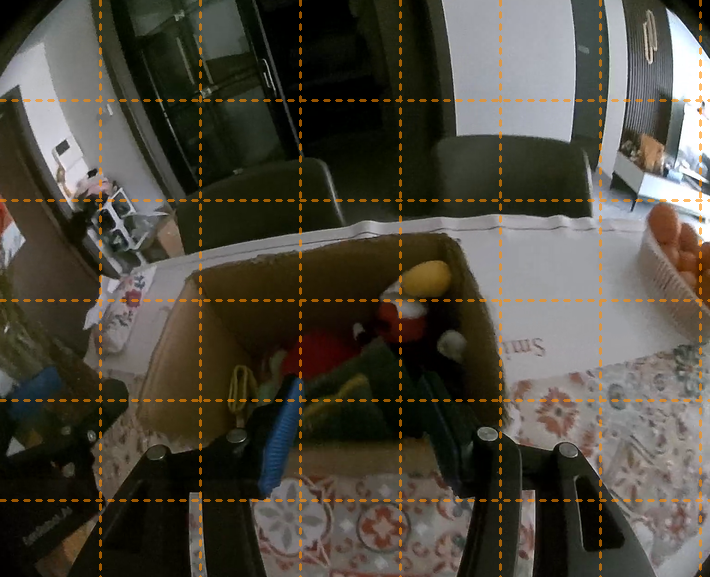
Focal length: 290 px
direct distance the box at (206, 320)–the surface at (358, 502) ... 22.8 cm
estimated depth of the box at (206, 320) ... 25.2 cm
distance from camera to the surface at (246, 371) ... 26.8 cm
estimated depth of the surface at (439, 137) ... 115.0 cm
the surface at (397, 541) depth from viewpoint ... 17.8 cm
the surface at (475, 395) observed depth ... 15.7 cm
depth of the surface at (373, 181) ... 149.9 cm
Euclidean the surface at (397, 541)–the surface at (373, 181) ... 155.3 cm
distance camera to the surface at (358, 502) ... 21.1 cm
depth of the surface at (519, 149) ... 43.9 cm
